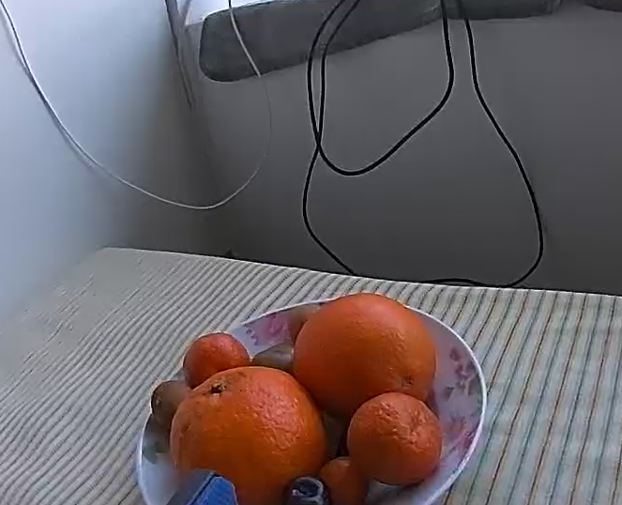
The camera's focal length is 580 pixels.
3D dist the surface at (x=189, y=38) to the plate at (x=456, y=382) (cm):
57.4
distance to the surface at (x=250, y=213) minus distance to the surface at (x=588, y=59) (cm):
29.9
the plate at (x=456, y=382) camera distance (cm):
27.2
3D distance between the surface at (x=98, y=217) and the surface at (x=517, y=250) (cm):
46.2
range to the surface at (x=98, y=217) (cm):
63.0
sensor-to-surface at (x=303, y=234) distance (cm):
71.5
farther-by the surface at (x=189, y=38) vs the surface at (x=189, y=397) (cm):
42.0
